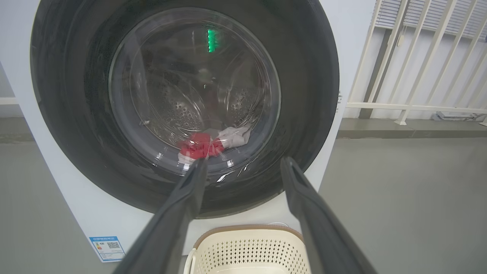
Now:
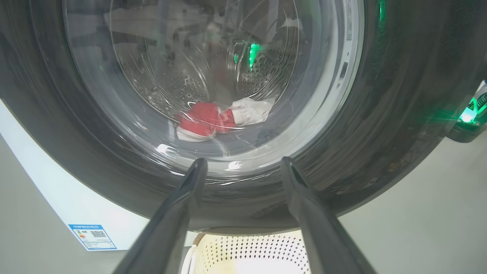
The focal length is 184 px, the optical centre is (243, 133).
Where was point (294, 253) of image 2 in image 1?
[281, 256]
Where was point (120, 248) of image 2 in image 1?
hidden
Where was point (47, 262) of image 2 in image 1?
out of view
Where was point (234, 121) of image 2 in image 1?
[222, 146]
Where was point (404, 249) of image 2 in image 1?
[382, 250]
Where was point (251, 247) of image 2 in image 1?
[243, 252]
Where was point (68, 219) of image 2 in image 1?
[89, 232]
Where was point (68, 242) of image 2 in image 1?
[84, 256]
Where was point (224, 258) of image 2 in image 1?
[221, 264]
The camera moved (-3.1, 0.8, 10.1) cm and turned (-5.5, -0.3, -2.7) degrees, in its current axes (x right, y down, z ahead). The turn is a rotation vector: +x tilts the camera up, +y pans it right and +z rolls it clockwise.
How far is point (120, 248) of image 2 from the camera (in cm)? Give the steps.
Same point in image 1: hidden, so can't triangulate
Depth by eye ≈ 42.8 cm
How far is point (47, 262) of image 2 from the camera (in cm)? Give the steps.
Same point in image 1: out of view, so can't triangulate
Depth by eye ≈ 40.4 cm
